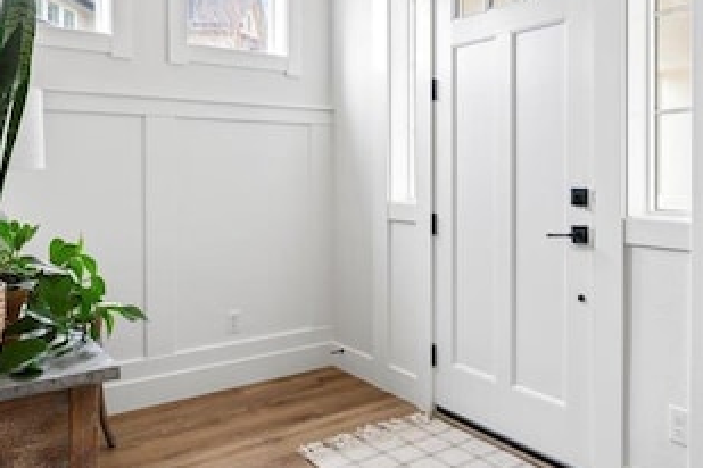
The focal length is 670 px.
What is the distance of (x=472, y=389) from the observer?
299 centimetres

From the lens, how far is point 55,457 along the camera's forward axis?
1.47 m

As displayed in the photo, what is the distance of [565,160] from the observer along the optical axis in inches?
96.6

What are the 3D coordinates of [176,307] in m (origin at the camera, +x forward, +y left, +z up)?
(3.42, 0.84, -0.35)

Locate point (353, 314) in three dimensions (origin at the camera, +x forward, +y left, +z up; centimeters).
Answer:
(377, -3, -43)

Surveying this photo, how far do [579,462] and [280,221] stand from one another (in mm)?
1953

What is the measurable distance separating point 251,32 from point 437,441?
229cm

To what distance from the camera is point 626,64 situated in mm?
2148

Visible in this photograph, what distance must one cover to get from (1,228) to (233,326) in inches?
73.1

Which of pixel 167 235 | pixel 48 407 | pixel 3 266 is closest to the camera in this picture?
pixel 48 407

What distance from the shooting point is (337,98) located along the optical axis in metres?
3.80

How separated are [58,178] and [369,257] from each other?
5.09 ft

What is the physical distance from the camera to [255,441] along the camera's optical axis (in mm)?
2954

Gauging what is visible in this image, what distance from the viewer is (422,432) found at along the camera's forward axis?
298cm

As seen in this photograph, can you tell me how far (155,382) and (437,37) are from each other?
212 centimetres

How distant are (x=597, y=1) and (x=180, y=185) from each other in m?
2.14

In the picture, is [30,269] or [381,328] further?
[381,328]

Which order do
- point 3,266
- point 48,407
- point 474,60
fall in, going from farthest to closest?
point 474,60
point 3,266
point 48,407

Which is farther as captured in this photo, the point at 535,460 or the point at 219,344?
the point at 219,344

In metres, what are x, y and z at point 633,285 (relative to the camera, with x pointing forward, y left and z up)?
(2.24, -0.98, -0.17)

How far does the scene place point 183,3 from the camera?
3.30m

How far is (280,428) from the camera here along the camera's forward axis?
10.1 ft

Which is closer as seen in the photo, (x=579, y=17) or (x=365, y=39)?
(x=579, y=17)
